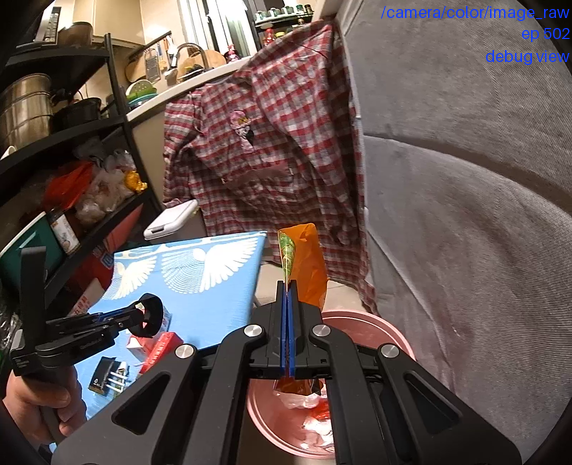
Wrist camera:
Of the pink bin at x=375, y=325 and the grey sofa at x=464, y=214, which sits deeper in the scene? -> The pink bin.
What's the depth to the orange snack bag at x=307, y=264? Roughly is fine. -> 0.14 meters.
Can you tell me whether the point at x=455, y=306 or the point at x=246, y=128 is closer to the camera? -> The point at x=455, y=306.
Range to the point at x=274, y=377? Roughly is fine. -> 0.07 meters.
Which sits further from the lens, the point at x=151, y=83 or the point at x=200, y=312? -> The point at x=151, y=83.
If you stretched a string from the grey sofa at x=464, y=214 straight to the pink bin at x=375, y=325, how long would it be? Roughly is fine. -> 0.25 meters.
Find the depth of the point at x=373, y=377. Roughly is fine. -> 0.06 meters.
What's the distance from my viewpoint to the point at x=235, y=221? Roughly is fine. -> 0.92 meters.
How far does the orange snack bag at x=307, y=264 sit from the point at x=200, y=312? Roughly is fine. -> 0.30 meters.
